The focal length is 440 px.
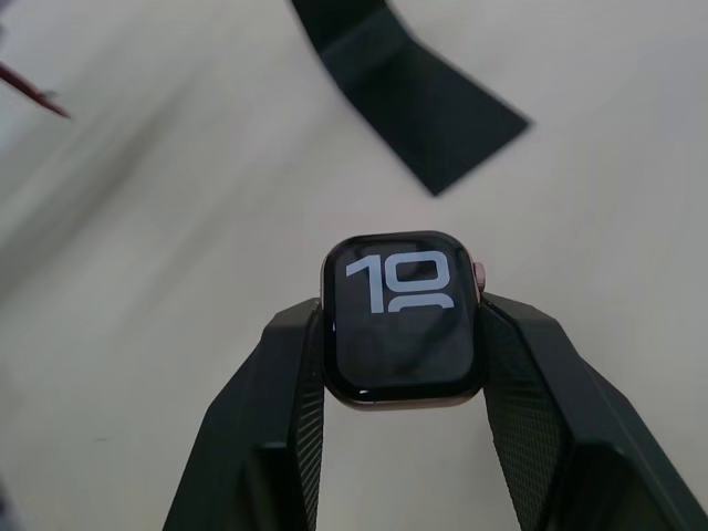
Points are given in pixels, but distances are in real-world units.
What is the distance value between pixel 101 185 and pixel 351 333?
0.293 metres

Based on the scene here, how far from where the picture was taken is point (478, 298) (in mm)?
94

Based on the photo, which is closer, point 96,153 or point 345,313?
point 345,313

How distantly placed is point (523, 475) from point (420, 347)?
0.027 meters

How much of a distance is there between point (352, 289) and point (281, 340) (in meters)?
0.024

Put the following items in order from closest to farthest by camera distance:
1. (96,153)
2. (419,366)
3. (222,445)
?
1. (222,445)
2. (419,366)
3. (96,153)

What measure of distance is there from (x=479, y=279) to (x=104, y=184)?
11.78 inches

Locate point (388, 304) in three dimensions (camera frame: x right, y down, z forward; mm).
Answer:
(7, 9, 91)

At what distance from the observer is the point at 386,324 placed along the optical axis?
0.088 m

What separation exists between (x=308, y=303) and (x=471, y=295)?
37 mm

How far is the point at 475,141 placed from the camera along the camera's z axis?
8.06 inches

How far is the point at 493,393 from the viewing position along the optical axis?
0.291 ft

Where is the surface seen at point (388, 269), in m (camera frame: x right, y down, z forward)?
(0.008, 0.001, 0.097)

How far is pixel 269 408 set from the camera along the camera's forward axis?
0.062 metres

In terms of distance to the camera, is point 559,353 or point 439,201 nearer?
point 559,353

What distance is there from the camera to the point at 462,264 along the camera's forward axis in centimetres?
9.8

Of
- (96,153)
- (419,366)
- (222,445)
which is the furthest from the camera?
(96,153)

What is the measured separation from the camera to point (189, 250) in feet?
0.798

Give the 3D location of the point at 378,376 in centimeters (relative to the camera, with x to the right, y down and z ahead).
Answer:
(0.5, 2.2, 8.3)

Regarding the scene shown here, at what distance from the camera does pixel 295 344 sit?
76 millimetres

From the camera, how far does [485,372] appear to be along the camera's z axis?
0.086m
